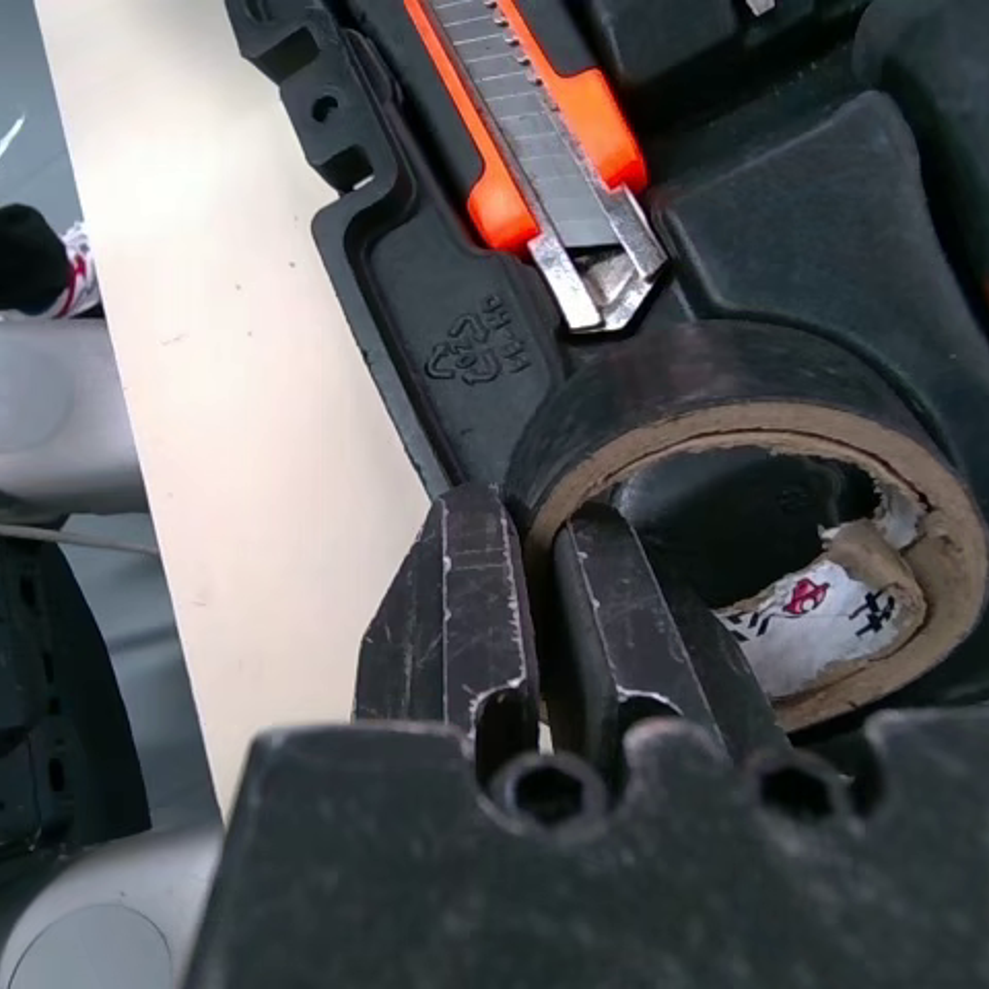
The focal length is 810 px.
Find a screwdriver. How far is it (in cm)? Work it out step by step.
Position in the image: (503, 81)
Endpoints: (454, 184), (612, 94)
Size in the image = √((612 − 454)² + (184 − 94)²) = 182 px
Real size ≈ 2.9 cm
Distance = focal length × real size ÷ size in the image = 810 × 2.9 ÷ 182 = 12.9 cm
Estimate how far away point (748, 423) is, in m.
0.08
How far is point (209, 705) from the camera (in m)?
0.16
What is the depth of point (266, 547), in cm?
16.1
